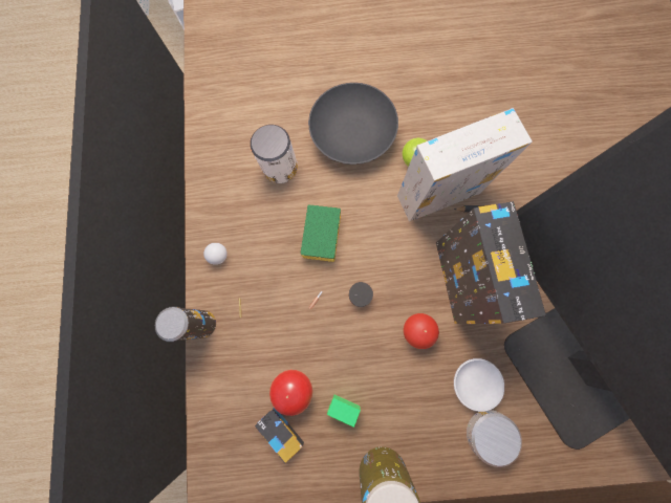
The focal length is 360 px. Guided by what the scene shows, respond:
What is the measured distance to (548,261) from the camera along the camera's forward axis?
0.542 metres

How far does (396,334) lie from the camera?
26.68 inches

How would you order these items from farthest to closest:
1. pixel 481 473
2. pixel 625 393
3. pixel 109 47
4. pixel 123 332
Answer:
pixel 109 47 → pixel 123 332 → pixel 481 473 → pixel 625 393

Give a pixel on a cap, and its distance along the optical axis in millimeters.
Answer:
(361, 293), 670 millimeters

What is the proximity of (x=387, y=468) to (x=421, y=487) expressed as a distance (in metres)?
0.144

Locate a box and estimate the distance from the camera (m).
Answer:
(279, 435), 0.626 m

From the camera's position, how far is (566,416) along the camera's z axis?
631 millimetres

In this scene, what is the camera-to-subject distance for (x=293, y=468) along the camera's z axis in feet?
2.086

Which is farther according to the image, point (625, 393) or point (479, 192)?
point (479, 192)

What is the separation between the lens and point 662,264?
1.210 feet

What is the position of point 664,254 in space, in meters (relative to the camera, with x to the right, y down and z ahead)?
(0.333, 0.003, 0.361)

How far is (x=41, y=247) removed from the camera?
1.363 meters

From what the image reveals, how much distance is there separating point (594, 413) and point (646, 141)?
20.71 inches

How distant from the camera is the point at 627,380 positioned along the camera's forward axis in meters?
0.513

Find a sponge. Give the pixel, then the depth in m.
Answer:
(321, 233), 0.683 m

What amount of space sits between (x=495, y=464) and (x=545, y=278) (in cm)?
32.3

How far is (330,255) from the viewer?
2.210 ft

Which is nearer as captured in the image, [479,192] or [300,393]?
[300,393]

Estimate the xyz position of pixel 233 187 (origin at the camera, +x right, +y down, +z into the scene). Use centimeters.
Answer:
(-21.5, -13.5, 74.8)

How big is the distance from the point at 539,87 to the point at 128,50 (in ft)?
3.073
